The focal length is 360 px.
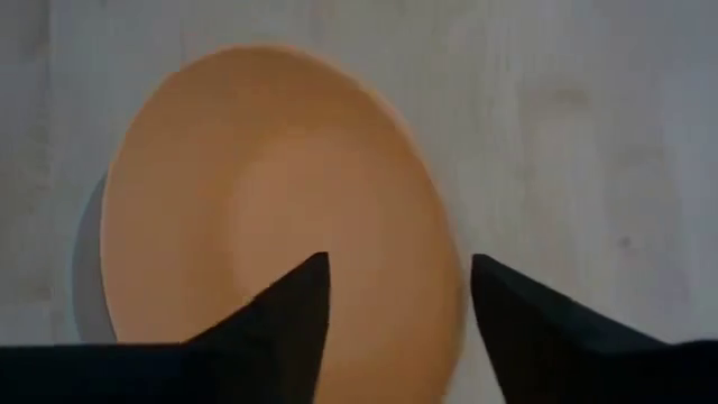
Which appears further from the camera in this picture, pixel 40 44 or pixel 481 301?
pixel 40 44

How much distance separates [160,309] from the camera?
7.40 inches

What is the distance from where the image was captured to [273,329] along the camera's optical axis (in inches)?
2.44

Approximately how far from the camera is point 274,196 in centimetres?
21.1

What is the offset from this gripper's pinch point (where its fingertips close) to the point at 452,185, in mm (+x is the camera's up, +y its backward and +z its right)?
(30, -119, 45)

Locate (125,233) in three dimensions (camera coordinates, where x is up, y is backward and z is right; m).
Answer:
(-0.015, -0.180, -0.119)

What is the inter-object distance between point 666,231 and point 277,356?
25.7 centimetres

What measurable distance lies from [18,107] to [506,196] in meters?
0.328

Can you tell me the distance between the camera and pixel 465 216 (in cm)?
22.6

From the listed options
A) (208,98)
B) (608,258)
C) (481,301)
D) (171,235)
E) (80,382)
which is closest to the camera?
(80,382)

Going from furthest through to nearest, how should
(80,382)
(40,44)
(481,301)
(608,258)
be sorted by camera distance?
(40,44)
(608,258)
(481,301)
(80,382)

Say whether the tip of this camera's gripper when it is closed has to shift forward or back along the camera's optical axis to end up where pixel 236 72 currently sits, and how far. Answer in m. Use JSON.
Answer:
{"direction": "forward", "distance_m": 0.054}

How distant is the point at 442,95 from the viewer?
23.4 cm

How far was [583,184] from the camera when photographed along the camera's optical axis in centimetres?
22.5

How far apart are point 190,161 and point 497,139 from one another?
0.180 meters

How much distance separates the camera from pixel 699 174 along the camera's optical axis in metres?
0.224

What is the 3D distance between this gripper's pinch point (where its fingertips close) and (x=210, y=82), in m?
0.122

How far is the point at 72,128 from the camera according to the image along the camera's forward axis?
0.240 m

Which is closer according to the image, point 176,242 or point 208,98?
point 208,98

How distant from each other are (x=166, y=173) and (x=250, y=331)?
0.153m

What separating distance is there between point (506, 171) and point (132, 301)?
22.1 cm

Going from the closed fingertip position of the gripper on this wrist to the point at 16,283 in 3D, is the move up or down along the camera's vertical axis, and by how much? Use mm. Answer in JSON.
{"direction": "down", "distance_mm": 32}

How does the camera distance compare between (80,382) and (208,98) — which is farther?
(208,98)

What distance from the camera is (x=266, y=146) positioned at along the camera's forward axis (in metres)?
0.198

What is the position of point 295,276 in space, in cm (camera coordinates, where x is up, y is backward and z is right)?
(-1.7, -8.4, -1.6)

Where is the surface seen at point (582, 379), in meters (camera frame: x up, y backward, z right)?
(-0.027, -0.056, 0.034)

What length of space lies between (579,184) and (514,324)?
18.5 cm
